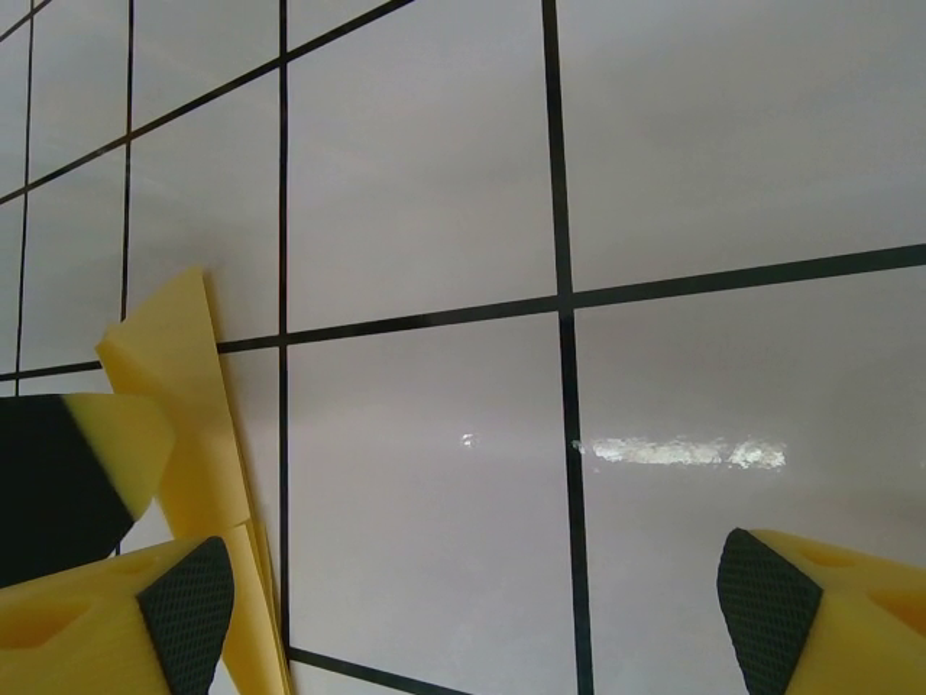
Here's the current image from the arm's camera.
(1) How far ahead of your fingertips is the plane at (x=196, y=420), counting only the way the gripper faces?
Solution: 10.9 cm
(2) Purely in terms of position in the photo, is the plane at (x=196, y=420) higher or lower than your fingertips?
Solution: higher
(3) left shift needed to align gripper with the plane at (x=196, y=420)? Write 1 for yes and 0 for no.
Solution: 1
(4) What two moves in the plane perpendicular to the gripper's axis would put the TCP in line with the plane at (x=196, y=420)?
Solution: left: 10.1 cm and down: 4.4 cm
